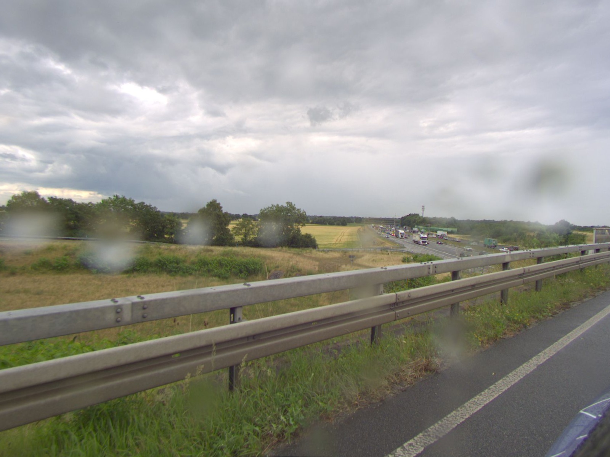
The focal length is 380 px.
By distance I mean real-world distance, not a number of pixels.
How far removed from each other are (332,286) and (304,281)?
6887 millimetres

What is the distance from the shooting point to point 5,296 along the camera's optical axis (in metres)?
52.6

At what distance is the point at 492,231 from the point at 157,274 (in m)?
77.1

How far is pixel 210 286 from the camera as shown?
6606cm

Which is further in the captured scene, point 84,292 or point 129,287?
point 129,287

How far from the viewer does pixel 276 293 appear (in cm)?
6299

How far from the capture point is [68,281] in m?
65.7

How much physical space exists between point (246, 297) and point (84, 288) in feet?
87.0

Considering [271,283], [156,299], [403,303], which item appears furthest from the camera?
[271,283]

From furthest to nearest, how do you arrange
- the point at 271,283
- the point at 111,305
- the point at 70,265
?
the point at 70,265
the point at 271,283
the point at 111,305

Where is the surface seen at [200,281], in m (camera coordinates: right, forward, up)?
(-19.76, 70.90, -9.63)

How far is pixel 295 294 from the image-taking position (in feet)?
210

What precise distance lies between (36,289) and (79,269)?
17620 mm

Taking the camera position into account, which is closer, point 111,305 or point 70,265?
point 111,305

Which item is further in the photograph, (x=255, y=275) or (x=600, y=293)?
(x=255, y=275)

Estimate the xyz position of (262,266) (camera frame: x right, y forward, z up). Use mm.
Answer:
(-8931, 78216, -7589)

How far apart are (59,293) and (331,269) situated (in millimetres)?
46188

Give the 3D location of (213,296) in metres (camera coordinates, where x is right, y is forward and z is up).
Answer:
(-14.30, 58.59, -10.19)

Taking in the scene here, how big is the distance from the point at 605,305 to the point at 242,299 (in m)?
53.6

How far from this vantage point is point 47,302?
163 ft

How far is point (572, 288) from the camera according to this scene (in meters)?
8.42

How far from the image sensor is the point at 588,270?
11.3m

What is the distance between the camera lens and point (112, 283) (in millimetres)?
65960
